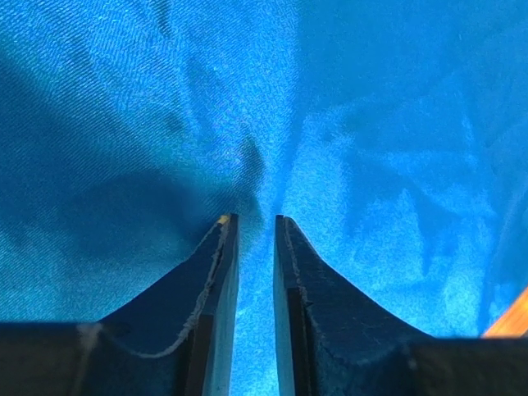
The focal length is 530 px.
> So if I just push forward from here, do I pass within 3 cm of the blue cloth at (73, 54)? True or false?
False
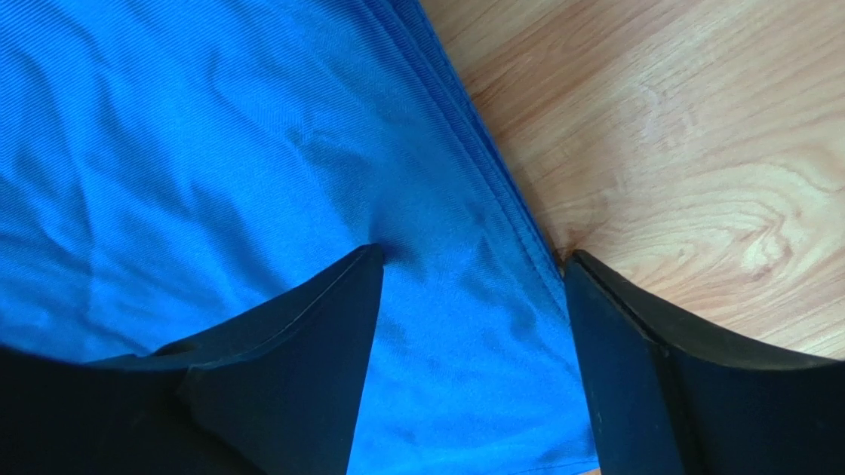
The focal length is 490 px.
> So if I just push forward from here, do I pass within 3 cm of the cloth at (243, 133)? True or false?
False
